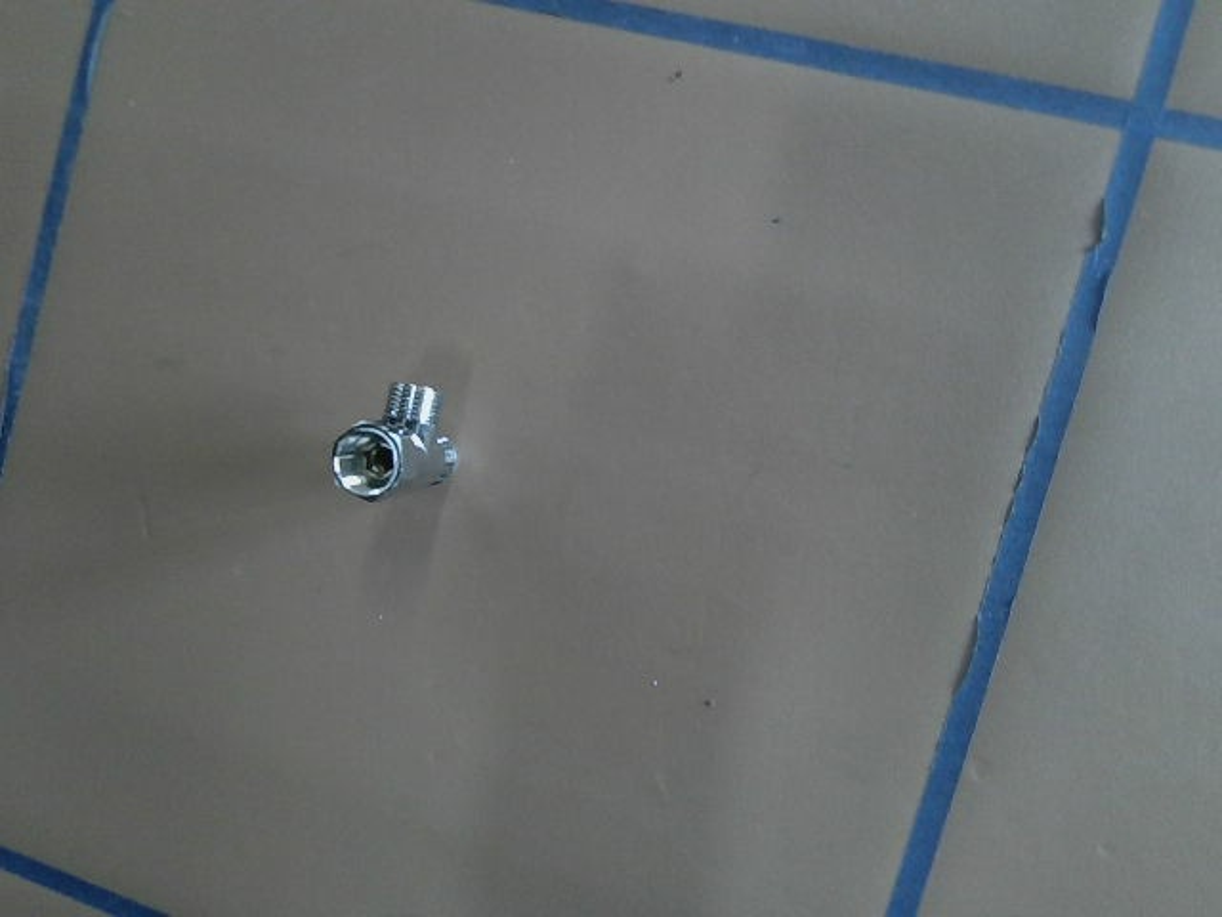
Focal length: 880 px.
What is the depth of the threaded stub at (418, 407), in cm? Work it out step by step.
Real size ≈ 1.9 cm
Edges: (386, 403), (440, 411)
Size in pixels = √((440 - 386)² + (411 - 403)²) = 55 px
Depth = focal length · real size / size in pixels = 880 · 1.9 / 55 = 30.4 cm
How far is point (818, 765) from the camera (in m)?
0.315
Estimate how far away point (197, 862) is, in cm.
36.0
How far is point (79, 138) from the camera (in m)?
0.365
